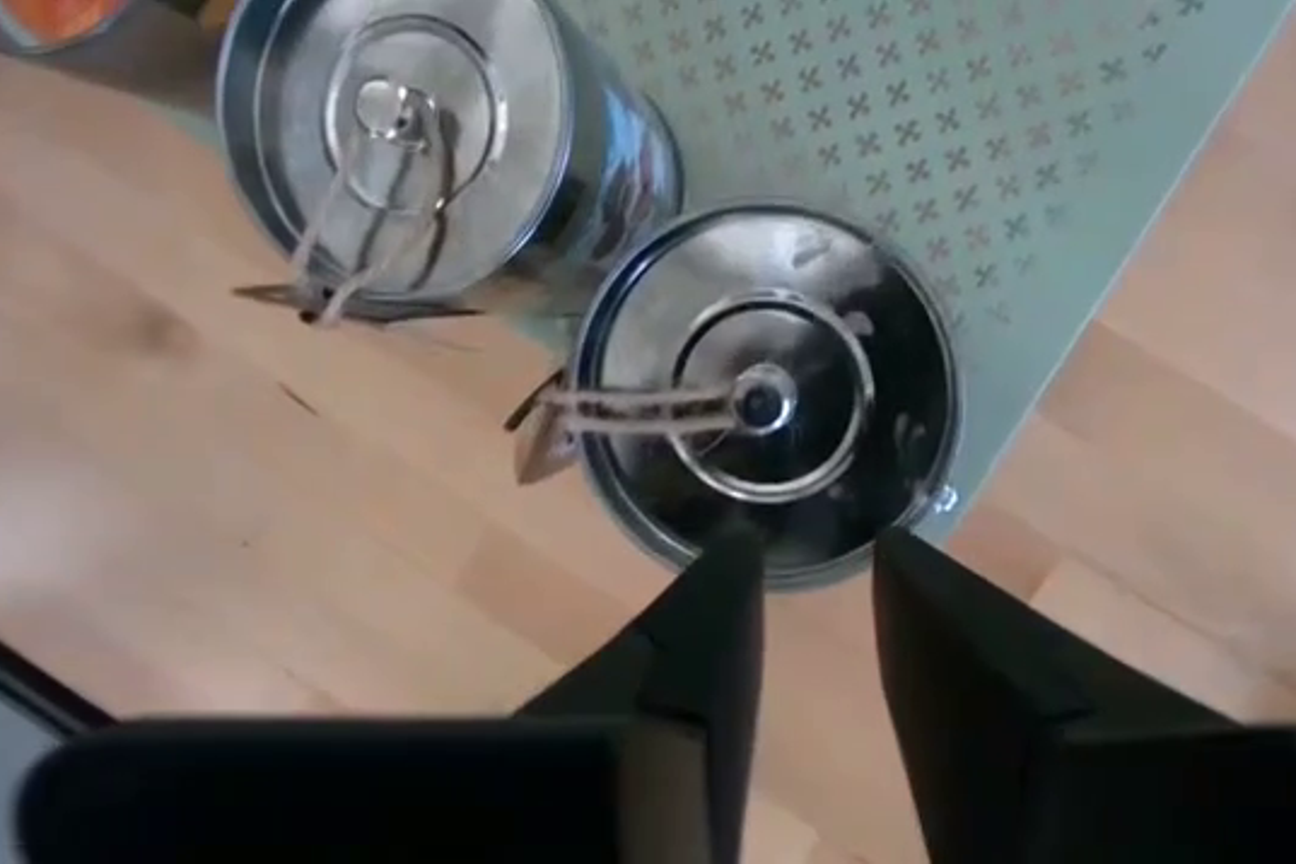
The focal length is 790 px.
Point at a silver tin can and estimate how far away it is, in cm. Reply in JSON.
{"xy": [553, 179], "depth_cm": 15.7}
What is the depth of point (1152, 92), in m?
0.21
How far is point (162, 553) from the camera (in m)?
0.44
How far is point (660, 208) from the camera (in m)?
0.22
